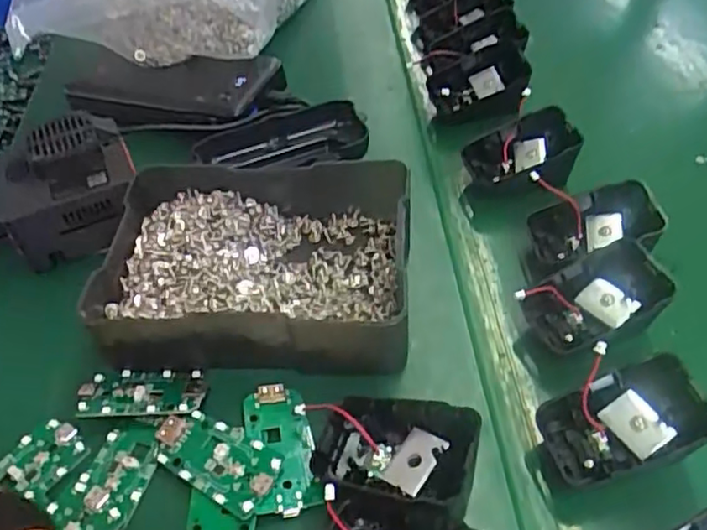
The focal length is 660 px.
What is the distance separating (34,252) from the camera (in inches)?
15.44

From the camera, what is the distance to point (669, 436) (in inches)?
11.50

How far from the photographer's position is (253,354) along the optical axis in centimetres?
33.4

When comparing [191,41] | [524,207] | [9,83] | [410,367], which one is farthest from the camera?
[9,83]

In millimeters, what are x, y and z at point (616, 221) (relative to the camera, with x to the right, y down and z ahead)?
(151, -25, 381)

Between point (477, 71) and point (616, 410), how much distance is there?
0.280 m

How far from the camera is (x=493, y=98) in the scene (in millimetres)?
466

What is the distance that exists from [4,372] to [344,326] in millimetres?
282

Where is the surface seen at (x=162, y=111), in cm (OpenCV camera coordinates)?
(-12.8, -10.3, 44.4)

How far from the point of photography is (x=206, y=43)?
49.1 centimetres

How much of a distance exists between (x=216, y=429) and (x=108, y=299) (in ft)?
0.302

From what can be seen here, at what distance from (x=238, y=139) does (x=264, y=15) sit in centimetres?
9.6

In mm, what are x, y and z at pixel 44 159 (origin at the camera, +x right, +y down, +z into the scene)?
(-178, -61, 381)

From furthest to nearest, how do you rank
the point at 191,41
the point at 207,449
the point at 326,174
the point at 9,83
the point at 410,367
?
1. the point at 9,83
2. the point at 191,41
3. the point at 326,174
4. the point at 410,367
5. the point at 207,449

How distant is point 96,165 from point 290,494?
0.219 meters

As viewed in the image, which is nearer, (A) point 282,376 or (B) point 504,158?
(A) point 282,376

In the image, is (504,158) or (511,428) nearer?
(511,428)

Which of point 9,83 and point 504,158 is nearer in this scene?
point 504,158

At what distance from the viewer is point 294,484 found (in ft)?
0.972

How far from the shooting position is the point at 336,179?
0.386 m

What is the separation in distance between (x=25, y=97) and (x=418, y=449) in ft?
2.356

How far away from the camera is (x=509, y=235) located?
1.414 feet

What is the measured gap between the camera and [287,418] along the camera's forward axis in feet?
1.052
